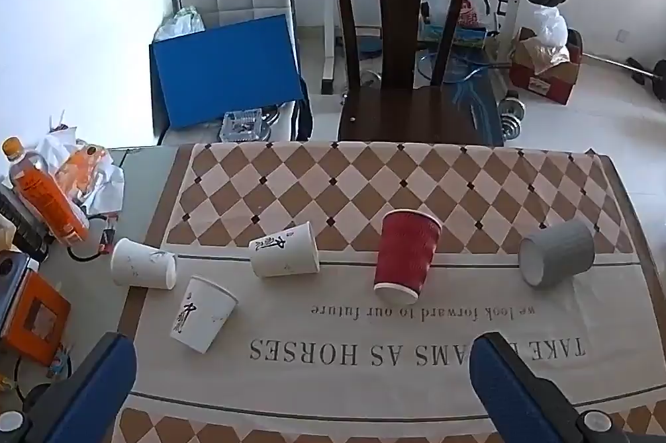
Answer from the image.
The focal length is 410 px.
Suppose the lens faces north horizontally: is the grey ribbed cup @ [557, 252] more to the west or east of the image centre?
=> East
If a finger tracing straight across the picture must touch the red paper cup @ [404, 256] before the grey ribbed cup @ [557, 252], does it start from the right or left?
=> Left
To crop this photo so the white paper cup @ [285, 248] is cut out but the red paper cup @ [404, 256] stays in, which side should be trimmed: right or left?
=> Left
